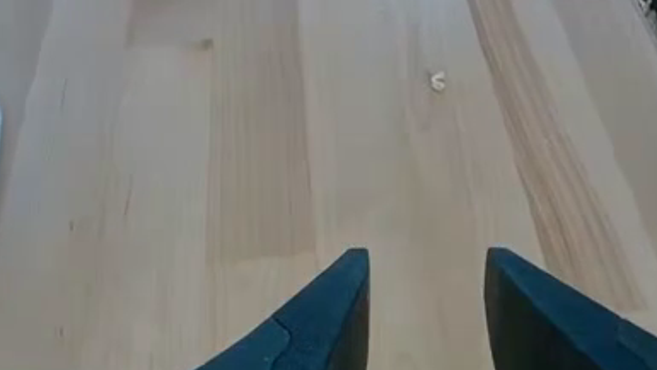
- range delta point (53, 144) minus point (485, 251): 1.9 in
- depth of point (389, 96): 10.7 in
- depth reading for point (485, 55): 11.1 in
